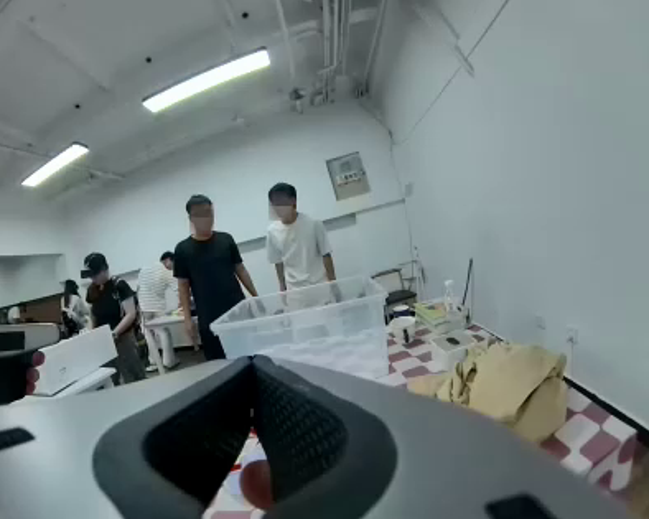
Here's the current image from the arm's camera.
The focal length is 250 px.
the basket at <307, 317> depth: 31.3in
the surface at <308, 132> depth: 121.8in
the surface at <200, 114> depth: 102.0in
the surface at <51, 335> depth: 6.2in
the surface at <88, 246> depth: 121.8in
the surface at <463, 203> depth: 83.2in
